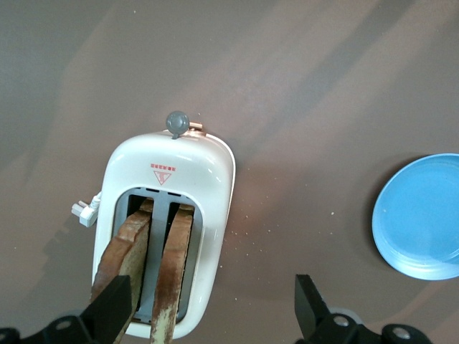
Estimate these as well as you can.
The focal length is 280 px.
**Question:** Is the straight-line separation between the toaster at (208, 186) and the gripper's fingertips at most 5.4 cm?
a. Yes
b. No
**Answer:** b. No

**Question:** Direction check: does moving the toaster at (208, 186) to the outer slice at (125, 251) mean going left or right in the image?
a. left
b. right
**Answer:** a. left

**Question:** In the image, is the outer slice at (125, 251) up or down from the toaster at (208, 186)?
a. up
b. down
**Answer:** b. down

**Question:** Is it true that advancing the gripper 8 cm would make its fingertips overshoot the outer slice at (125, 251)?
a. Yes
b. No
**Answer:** a. Yes

